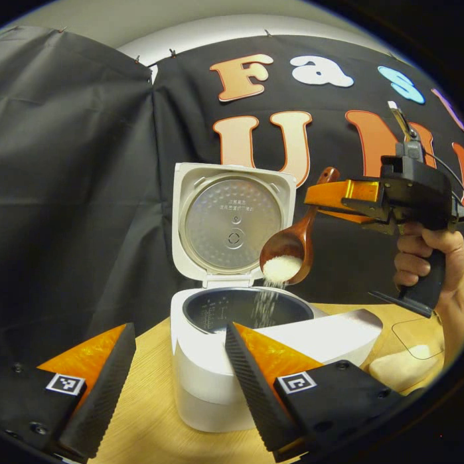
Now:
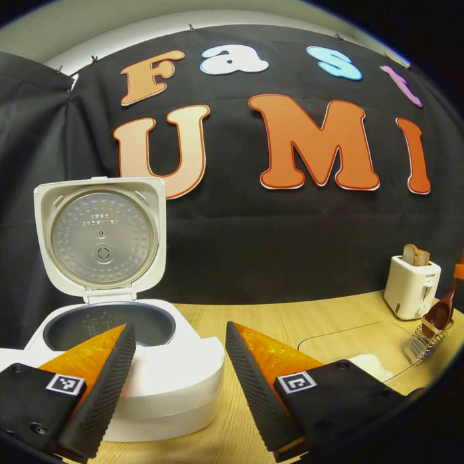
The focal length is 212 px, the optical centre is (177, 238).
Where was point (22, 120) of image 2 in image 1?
[112, 102]
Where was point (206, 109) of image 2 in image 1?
[308, 116]
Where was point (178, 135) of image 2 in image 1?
[283, 136]
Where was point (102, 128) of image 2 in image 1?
[196, 120]
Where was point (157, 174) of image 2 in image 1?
[262, 171]
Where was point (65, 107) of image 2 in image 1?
[151, 96]
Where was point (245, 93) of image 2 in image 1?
[340, 106]
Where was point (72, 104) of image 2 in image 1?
[159, 94]
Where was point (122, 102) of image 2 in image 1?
[220, 98]
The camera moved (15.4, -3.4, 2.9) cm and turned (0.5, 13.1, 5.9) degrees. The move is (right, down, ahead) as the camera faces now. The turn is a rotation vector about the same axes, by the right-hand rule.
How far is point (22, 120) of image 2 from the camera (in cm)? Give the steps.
Match in image 1: (112, 102)
Lens distortion: too large to triangulate
Estimated depth ≈ 53.0 cm
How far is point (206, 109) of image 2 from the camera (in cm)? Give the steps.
Match in image 1: (308, 116)
Lens distortion: too large to triangulate
Estimated depth ≈ 49.1 cm
